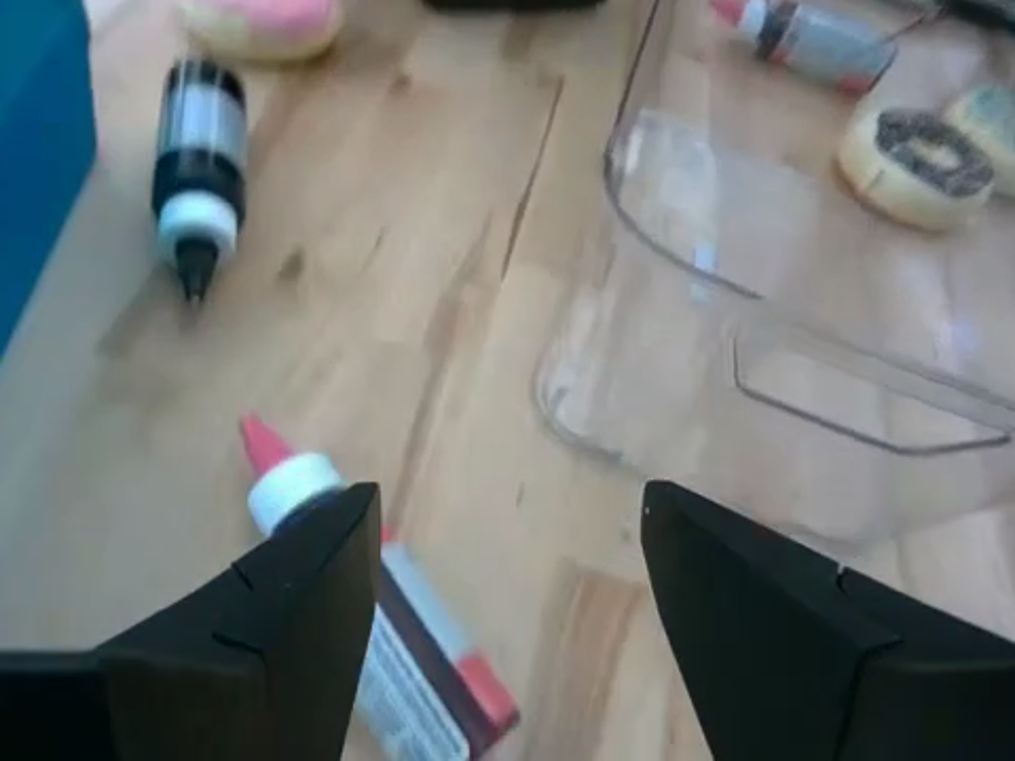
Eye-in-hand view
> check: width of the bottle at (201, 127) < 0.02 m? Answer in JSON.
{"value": false}
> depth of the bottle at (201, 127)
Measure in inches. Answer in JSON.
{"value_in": 10.4}
